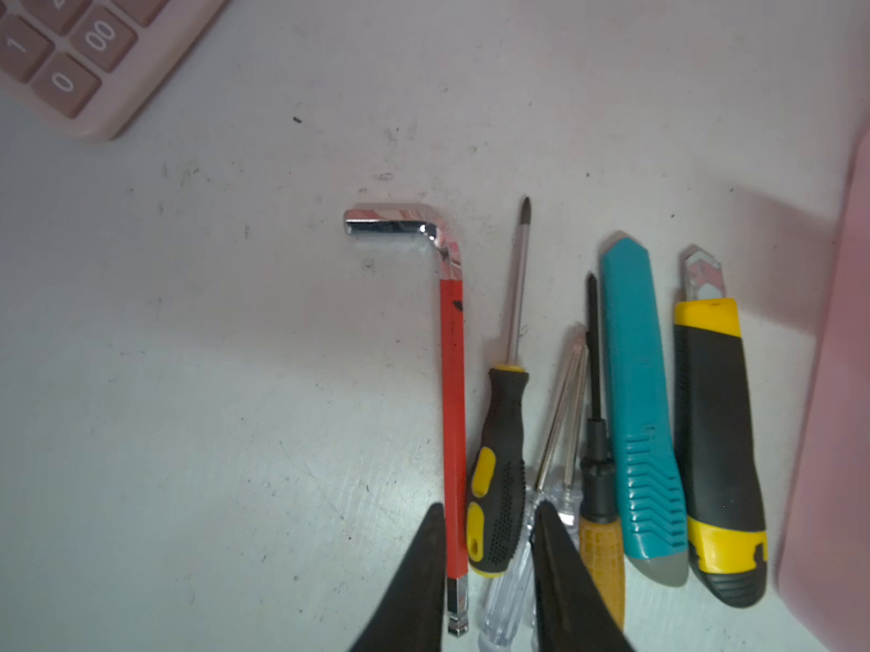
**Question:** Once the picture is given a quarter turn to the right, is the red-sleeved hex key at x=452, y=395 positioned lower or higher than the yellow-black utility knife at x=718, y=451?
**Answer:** higher

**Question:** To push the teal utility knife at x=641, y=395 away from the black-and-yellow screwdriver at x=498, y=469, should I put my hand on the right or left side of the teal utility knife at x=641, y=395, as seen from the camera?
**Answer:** left

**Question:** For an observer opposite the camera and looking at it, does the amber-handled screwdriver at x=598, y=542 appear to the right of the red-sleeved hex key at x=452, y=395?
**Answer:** no

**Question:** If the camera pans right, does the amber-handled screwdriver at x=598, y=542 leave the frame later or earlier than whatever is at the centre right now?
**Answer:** later

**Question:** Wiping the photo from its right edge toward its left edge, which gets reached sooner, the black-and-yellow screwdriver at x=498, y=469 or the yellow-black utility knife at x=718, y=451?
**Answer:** the yellow-black utility knife

